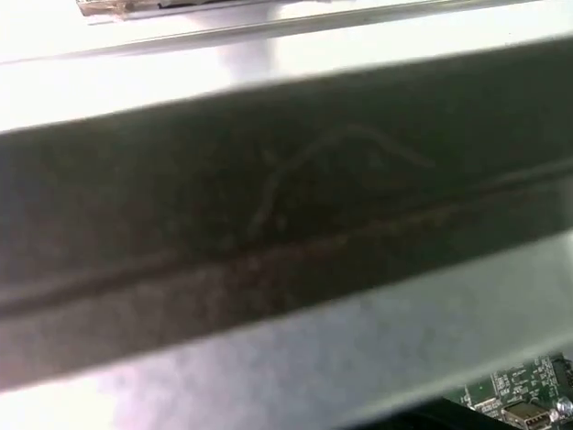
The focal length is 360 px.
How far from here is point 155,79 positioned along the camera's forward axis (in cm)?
18.5

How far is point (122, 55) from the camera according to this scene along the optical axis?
0.184 m

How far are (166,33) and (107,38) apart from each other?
2.9cm

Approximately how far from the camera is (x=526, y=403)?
7.03 inches

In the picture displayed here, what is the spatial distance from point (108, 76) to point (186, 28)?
4.7 cm

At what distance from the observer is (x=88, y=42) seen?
0.182 metres

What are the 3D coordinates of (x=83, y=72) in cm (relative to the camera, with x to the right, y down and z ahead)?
(-10.1, -7.1, 18.0)

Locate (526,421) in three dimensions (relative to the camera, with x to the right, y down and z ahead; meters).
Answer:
(0.114, 0.098, 0.167)

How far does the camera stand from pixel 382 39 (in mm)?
207

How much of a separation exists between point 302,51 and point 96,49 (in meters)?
0.105

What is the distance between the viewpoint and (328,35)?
20.2cm

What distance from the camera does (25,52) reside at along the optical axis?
176 millimetres

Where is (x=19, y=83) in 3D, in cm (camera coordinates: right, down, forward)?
(-12.9, -6.3, 17.5)

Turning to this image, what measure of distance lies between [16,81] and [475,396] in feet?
0.897

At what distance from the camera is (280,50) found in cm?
19.7

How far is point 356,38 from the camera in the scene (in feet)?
0.672
